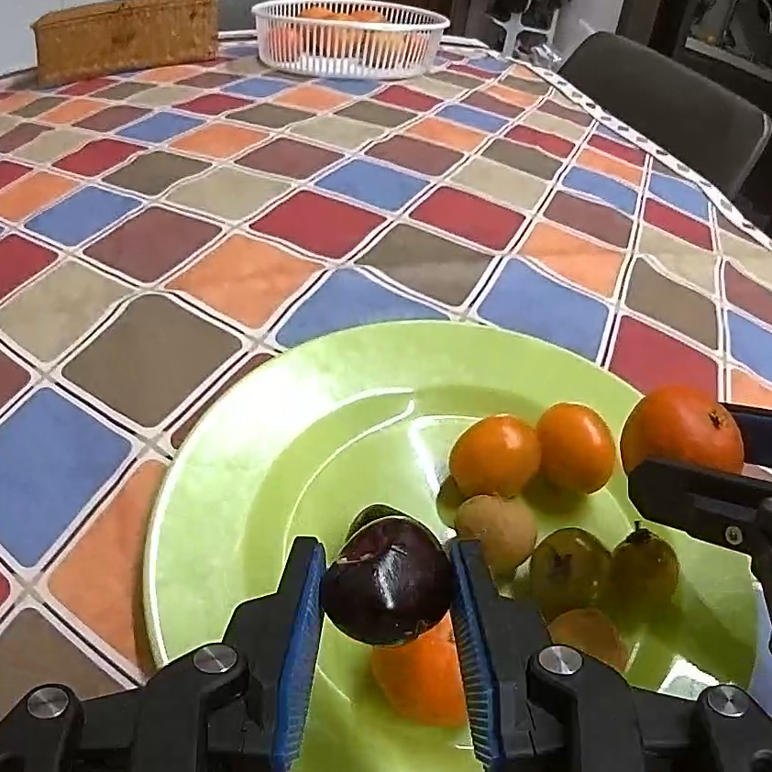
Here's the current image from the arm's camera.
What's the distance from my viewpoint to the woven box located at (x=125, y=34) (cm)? approximately 54.8 centimetres
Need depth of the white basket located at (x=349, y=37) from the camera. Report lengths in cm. approximately 54.9 centimetres
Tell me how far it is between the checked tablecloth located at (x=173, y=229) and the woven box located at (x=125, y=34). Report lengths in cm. approximately 48.0 centimetres
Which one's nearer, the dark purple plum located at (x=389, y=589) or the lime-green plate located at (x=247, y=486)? the dark purple plum
